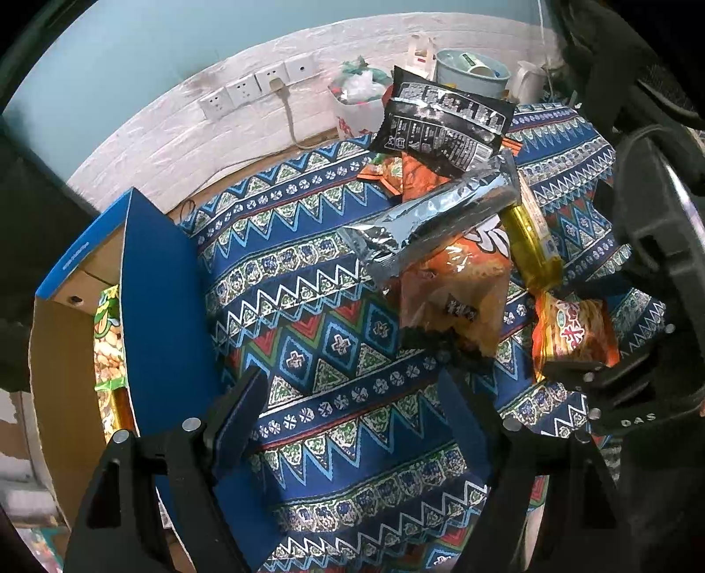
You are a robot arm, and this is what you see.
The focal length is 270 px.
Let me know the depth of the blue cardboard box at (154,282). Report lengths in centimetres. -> 16.1 centimetres from the camera.
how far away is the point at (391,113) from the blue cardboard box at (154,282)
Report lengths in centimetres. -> Looks like 22.9 centimetres.
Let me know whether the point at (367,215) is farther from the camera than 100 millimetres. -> yes
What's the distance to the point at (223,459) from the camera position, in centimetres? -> About 6.4 centimetres from the camera.
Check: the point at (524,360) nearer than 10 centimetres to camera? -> no
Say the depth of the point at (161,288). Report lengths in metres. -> 0.168 metres from the camera.
